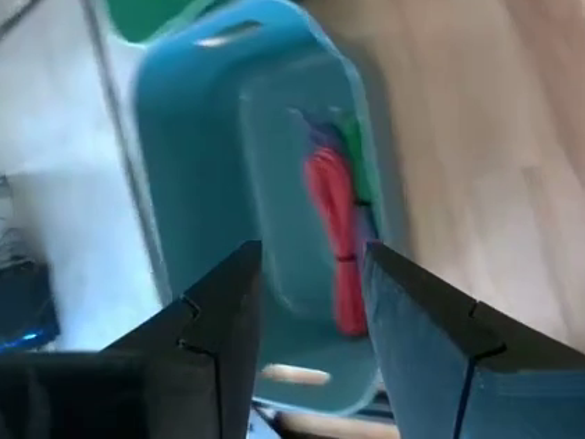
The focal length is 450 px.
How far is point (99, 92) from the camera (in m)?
2.056
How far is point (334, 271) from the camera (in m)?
0.411
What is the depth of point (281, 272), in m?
0.448
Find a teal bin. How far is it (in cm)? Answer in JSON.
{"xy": [252, 68], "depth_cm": 41.0}
